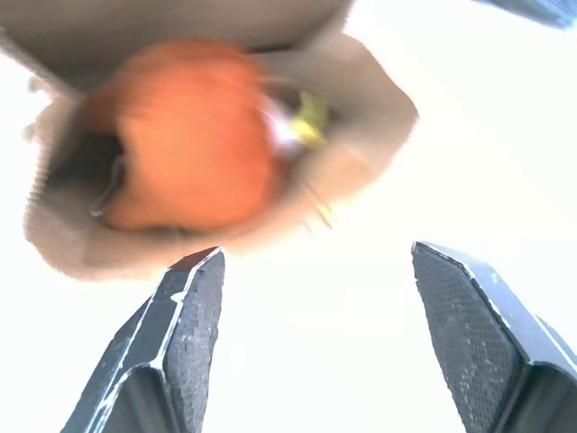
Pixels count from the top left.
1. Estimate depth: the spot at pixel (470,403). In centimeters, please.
~7.1 centimeters
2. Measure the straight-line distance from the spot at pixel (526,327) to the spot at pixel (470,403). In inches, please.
~0.8 inches
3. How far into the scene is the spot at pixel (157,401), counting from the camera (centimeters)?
~6.0 centimeters
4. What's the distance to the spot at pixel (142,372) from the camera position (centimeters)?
~5.7 centimeters
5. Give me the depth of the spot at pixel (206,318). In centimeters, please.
~8.2 centimeters
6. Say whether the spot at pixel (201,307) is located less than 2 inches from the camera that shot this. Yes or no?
no
